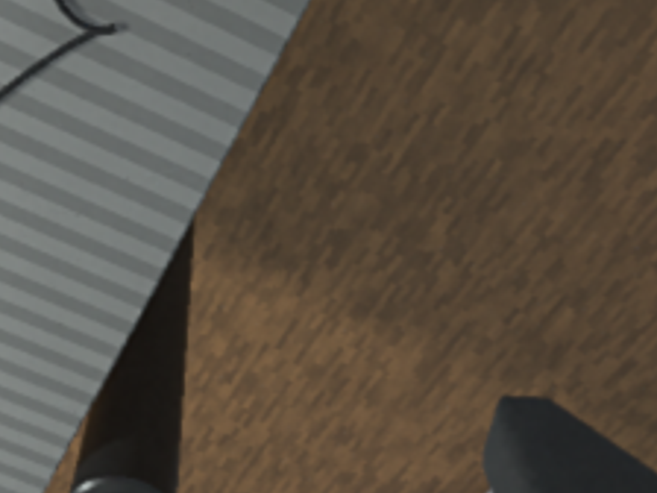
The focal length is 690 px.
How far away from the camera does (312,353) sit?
1.50 metres

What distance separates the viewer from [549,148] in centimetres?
134.2

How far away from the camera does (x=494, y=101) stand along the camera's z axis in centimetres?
128.3

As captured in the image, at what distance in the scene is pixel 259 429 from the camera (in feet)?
5.18

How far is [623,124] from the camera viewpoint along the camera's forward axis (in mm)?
1340
